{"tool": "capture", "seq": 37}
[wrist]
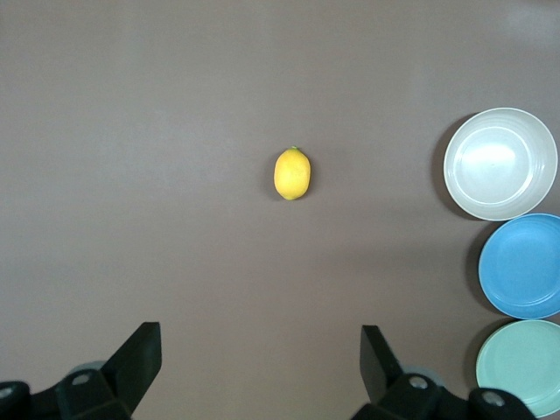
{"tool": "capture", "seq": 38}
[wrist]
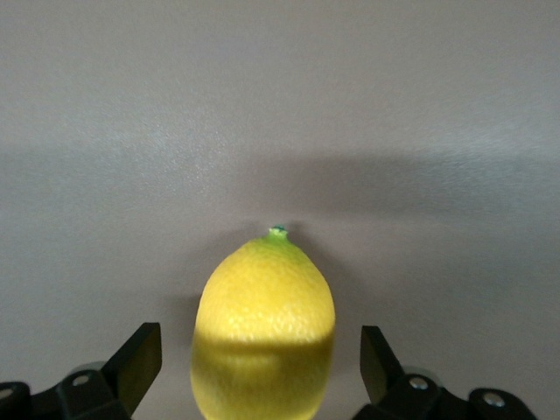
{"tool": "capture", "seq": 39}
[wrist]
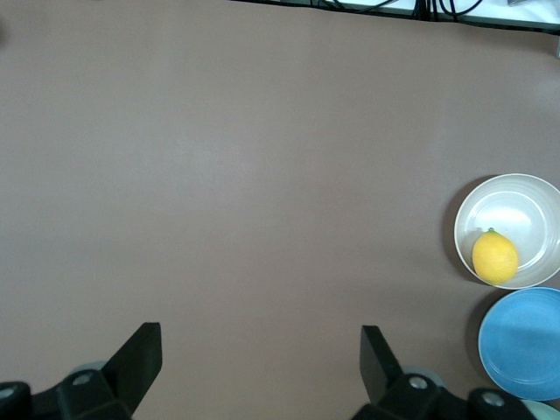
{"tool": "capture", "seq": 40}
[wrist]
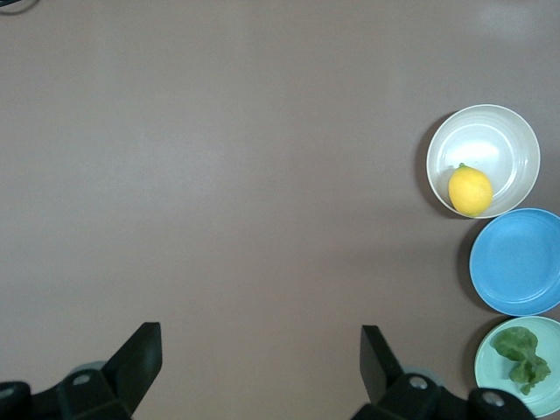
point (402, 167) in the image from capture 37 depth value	61.9 cm.
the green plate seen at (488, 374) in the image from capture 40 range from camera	63.4 cm.
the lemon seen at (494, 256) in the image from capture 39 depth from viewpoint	54.3 cm.
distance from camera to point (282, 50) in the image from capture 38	16.5 cm.
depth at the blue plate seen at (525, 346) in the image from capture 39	59.4 cm.
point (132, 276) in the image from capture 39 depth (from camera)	64.0 cm.
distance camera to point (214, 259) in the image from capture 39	62.9 cm.
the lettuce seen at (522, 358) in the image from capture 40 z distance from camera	61.2 cm.
